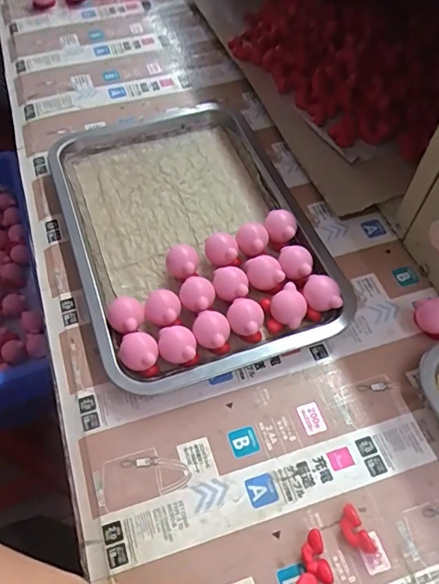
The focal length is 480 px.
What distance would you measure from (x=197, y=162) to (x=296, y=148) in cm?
10.6

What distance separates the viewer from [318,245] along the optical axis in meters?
0.431

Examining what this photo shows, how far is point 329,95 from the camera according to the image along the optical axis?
0.519 meters

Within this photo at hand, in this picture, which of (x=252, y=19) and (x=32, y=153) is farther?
(x=252, y=19)

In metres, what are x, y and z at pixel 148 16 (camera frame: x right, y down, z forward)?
(-0.096, -0.373, 0.654)

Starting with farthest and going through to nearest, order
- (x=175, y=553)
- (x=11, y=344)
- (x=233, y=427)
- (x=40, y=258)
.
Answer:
(x=11, y=344) > (x=40, y=258) > (x=233, y=427) > (x=175, y=553)

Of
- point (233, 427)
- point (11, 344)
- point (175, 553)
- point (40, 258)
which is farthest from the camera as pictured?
point (11, 344)

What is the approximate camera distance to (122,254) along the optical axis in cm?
44.5

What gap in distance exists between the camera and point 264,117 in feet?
1.810

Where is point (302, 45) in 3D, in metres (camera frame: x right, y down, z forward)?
(0.092, -0.275, 0.545)

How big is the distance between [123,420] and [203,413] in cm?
6.2

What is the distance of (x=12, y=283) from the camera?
64.9 cm

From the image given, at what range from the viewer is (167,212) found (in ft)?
1.549

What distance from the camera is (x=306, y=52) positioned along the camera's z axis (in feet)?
1.784

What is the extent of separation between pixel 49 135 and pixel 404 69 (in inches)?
15.14

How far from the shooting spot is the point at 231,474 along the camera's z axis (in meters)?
0.342

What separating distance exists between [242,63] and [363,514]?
0.511 metres

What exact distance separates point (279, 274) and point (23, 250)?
428 millimetres

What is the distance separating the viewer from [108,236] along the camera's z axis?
45.3 cm

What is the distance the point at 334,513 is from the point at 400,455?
0.066 meters

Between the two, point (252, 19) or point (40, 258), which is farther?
point (252, 19)

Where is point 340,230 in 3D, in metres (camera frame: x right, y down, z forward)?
(0.116, -0.059, 0.464)
